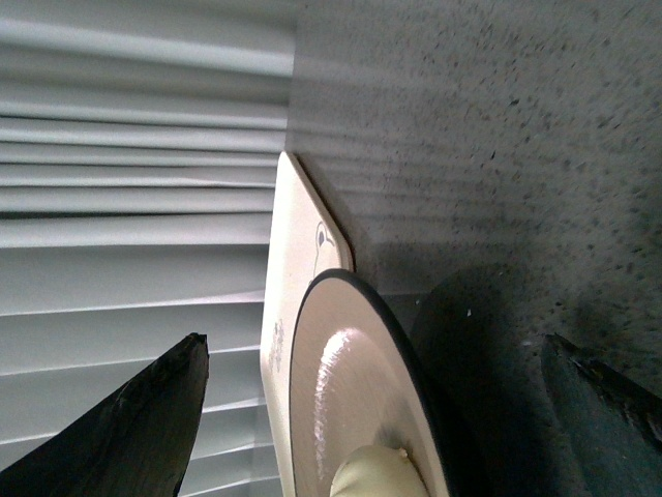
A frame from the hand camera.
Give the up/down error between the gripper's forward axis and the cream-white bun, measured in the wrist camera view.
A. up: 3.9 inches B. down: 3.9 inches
B
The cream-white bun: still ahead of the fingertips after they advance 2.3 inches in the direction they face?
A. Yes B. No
B
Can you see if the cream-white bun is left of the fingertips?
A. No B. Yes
A
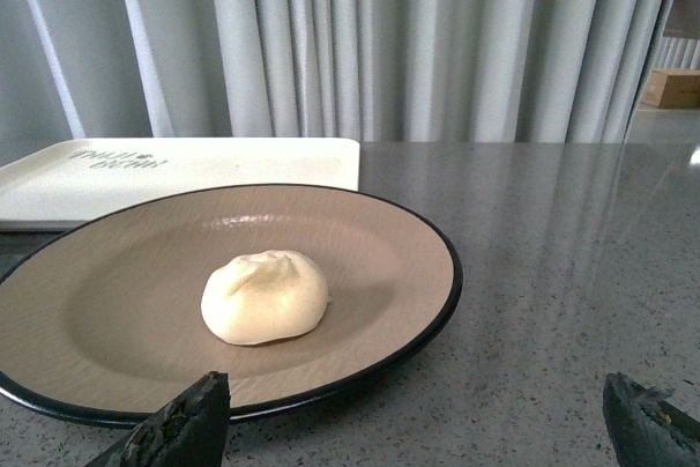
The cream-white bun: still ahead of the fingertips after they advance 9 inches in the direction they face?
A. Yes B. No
B
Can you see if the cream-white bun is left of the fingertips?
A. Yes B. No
A
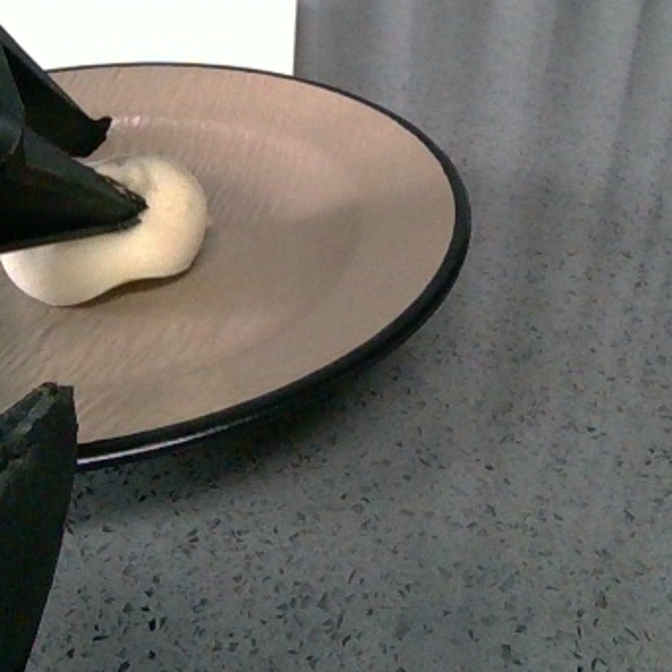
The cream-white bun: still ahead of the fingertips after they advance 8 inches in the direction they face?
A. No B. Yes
A
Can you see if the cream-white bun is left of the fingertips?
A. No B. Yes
B
